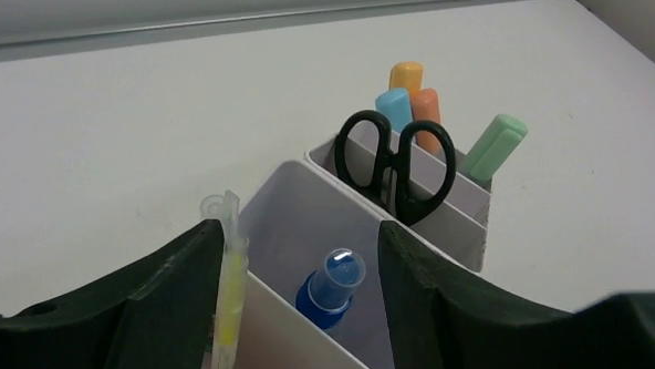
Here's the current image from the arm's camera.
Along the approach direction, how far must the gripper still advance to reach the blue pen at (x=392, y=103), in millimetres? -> 132 mm
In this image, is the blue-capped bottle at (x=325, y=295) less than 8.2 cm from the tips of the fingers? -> yes
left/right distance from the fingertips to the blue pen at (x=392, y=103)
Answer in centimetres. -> right by 5.5 cm
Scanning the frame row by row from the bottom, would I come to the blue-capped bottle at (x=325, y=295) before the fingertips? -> yes
